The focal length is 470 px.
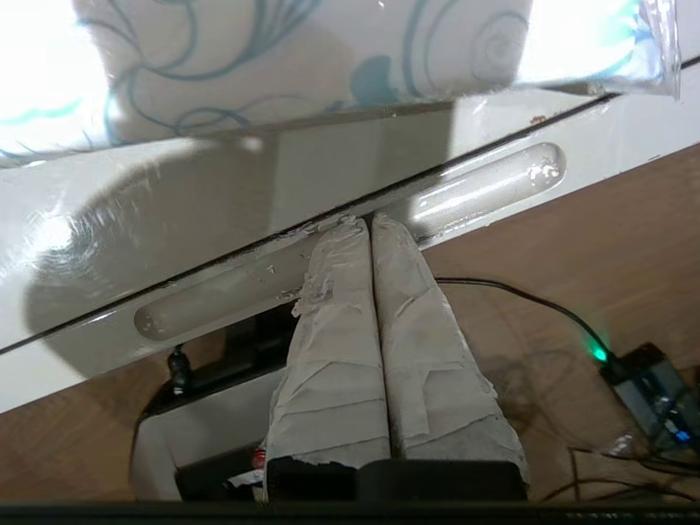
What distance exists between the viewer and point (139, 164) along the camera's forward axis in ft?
0.92

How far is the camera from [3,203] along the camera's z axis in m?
0.29

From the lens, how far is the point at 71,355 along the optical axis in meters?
0.35

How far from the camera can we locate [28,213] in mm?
298

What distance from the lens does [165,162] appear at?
0.921 ft

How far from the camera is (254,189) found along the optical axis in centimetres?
29.0

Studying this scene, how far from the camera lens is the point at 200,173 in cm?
28.5

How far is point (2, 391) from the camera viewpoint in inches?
14.36
